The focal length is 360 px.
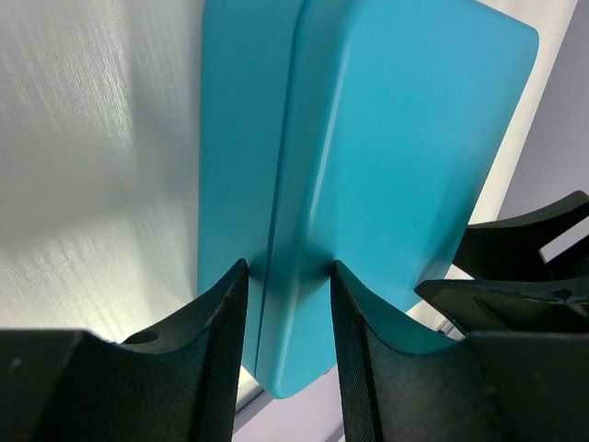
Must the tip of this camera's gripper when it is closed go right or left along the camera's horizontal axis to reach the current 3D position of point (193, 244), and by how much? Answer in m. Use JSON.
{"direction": "left", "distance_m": 0.047}

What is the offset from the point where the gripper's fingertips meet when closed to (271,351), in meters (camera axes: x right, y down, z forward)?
(-0.007, 0.036, 0.003)

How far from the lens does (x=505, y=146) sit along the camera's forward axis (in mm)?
469

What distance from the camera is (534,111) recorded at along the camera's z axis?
49.6 centimetres

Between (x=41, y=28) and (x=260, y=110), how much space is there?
67 mm

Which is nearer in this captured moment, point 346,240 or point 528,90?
point 346,240

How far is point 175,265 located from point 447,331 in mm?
611

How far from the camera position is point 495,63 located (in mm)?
165

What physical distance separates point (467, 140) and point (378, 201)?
0.239 feet

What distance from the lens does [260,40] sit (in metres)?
0.111

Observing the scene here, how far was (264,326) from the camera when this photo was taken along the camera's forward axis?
0.151 metres

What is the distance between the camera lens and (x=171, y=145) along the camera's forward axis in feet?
0.483

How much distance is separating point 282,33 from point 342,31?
20 mm

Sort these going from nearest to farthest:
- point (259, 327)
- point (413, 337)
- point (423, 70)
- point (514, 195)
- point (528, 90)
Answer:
point (413, 337) → point (423, 70) → point (259, 327) → point (528, 90) → point (514, 195)

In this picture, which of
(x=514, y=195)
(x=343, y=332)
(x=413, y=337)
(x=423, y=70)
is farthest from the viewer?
(x=514, y=195)

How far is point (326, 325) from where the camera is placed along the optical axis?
0.549ft

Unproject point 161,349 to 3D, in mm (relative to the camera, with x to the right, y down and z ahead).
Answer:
(-23, 22, 62)

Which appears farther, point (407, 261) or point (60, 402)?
point (407, 261)

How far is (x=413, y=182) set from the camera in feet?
0.528

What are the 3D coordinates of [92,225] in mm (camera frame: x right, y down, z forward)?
(-78, 1, 139)

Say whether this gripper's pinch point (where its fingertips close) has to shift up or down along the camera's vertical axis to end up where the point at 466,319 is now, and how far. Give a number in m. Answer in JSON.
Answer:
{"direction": "down", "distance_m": 0.045}

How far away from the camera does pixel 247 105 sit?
0.402 feet

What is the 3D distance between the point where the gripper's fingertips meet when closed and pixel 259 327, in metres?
0.029

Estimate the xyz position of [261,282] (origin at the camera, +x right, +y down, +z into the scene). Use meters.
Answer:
(-0.013, 0.023, 0.143)

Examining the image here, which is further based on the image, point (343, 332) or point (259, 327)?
point (259, 327)

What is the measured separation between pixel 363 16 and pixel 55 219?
0.122m

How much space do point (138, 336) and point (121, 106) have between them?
0.089m
